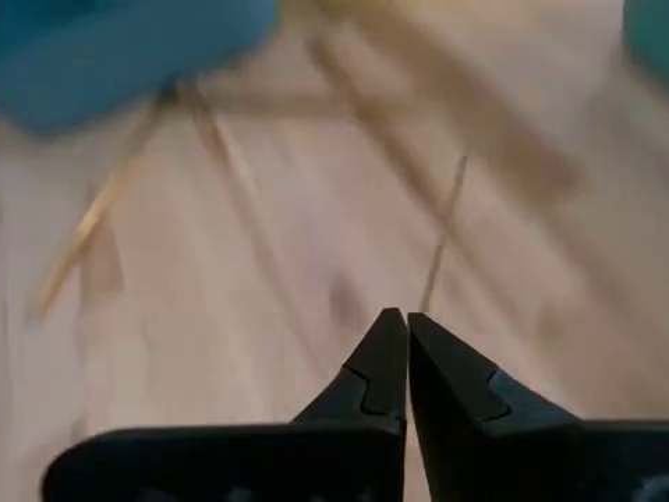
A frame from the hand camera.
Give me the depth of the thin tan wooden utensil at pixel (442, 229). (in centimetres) 25.0 cm.
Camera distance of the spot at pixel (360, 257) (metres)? 0.257 m.
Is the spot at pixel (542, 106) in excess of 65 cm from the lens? No.
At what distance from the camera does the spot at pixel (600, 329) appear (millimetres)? 200 mm.
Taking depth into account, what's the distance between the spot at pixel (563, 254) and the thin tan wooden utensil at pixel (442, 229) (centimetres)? 6.5 cm.
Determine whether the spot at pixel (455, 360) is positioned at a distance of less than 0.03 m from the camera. No.
